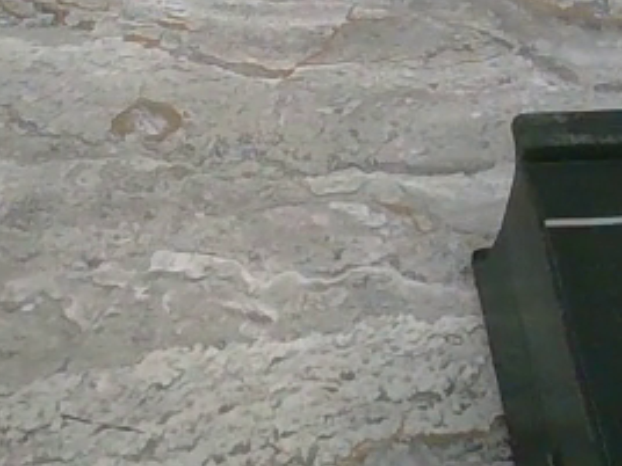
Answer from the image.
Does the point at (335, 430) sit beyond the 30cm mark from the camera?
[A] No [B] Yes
A
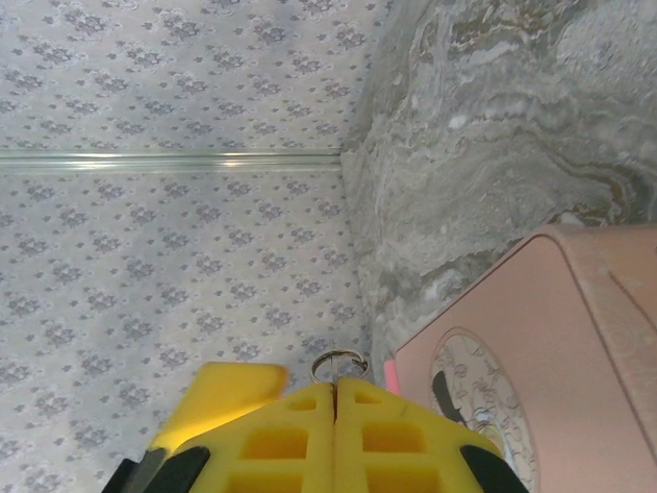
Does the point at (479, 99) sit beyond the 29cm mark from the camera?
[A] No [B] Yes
B
